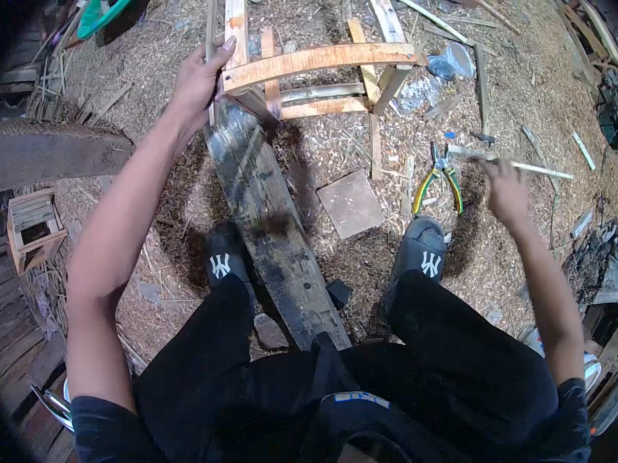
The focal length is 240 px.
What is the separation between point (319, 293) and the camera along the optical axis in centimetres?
49.1

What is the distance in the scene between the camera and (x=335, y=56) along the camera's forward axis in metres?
0.217

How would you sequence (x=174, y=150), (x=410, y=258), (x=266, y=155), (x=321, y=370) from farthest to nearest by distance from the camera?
(x=410, y=258)
(x=266, y=155)
(x=321, y=370)
(x=174, y=150)

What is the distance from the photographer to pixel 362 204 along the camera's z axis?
47.8 cm

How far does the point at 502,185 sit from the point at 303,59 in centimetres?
40.0

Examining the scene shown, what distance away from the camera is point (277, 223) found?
0.457 m

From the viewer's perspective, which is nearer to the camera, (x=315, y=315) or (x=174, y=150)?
(x=174, y=150)

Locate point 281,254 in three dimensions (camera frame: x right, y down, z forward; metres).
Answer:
(-0.055, 0.047, 0.474)

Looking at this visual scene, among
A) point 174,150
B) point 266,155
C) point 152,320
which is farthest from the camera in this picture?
point 152,320

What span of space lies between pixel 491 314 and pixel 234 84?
0.869m

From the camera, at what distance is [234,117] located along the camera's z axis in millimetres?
409

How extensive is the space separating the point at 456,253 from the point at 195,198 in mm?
667

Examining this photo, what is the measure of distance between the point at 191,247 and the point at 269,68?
1.521ft

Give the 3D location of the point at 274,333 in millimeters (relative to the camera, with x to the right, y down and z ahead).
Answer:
(-91, 260, 564)

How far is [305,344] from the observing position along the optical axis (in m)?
0.528

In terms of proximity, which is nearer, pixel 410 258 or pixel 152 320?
pixel 410 258

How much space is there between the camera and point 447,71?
1.248ft

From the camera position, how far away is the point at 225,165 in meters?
0.433

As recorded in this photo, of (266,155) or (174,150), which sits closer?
(174,150)

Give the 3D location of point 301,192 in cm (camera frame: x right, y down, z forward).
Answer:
(-1.6, -8.3, 50.4)

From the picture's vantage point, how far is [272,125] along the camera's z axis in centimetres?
45.7

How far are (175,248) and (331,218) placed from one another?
1.344 ft

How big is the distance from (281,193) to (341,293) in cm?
26.9
